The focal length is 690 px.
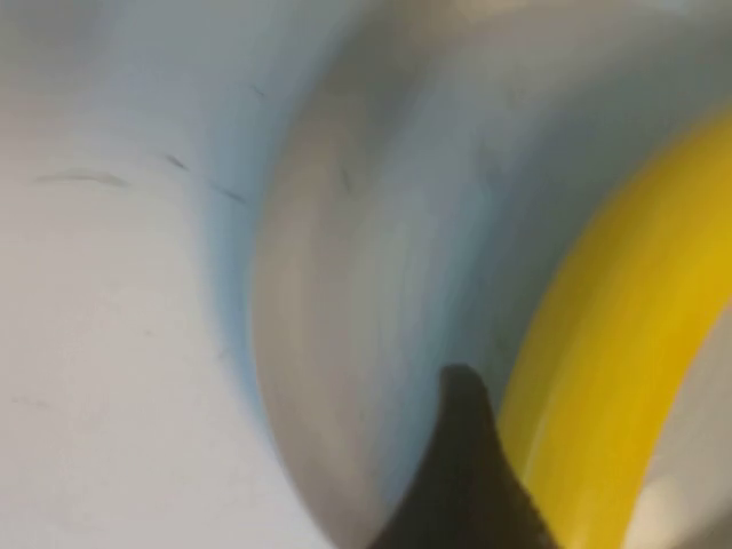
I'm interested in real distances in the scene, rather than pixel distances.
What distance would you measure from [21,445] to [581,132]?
17.8 cm

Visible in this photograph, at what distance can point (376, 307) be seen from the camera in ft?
0.636

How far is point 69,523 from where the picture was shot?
0.201 metres

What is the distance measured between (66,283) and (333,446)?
8.7 centimetres

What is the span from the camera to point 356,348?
19.5 centimetres

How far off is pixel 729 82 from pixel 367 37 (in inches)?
3.78

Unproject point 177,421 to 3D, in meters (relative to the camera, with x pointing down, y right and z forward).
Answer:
(0.038, -0.053, 0.200)

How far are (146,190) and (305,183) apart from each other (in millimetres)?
46

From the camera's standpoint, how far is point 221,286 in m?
0.195

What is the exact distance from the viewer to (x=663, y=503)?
206 mm

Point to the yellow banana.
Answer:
(618, 344)

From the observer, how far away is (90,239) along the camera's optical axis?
192mm

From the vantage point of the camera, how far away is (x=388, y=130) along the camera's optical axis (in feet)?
0.597

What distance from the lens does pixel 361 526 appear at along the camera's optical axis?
20.0 centimetres

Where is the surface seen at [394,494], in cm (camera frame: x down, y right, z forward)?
(6.0, 0.9, 20.2)

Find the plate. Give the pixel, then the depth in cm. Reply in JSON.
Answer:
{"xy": [378, 229], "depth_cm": 19.0}
